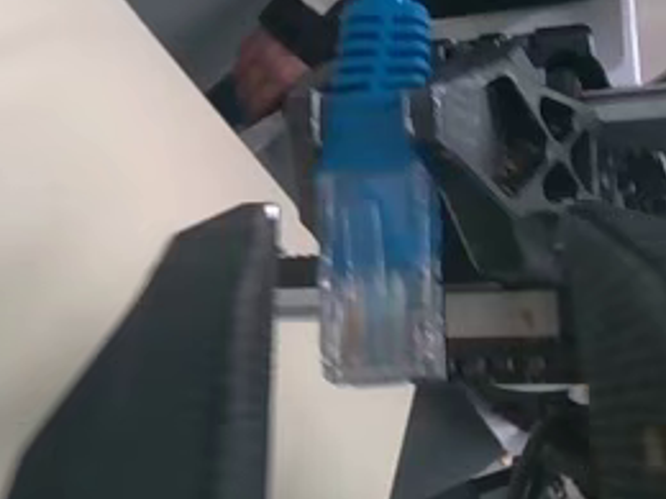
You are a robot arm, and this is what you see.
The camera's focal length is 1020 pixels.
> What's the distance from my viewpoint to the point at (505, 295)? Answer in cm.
About 12.3 centimeters.
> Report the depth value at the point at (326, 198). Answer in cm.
About 11.1 centimeters.
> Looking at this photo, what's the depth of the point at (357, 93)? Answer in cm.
About 11.1 centimeters.
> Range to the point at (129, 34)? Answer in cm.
About 63.1 centimeters.
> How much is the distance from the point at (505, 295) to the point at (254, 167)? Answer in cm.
About 60.6 centimeters.
